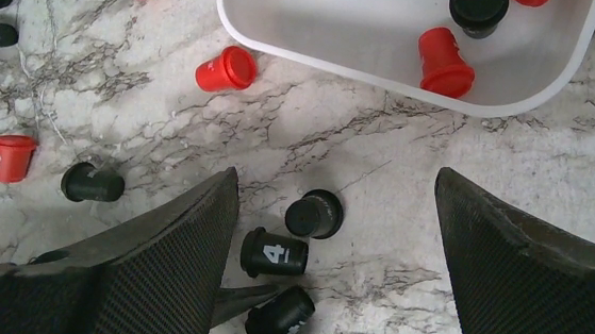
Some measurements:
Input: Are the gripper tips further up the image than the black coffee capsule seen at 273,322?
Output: Yes
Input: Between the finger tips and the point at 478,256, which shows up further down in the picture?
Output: The point at 478,256
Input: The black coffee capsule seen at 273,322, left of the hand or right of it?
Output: Left
